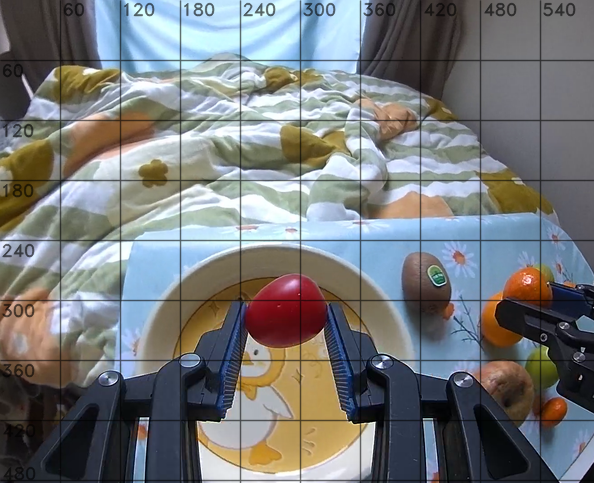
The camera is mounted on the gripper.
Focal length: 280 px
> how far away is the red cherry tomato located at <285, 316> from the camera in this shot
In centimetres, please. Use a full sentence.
Measured from the camera, the red cherry tomato located at <285, 316> is 10.3 cm away.
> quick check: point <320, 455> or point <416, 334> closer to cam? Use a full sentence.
Of point <320, 455> and point <416, 334>, the one in front from the camera's view is point <320, 455>.
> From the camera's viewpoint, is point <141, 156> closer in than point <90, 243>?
No
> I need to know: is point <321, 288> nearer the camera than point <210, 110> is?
Yes
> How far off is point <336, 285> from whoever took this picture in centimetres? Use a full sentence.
From the lens, point <336, 285> is about 23.1 cm away.
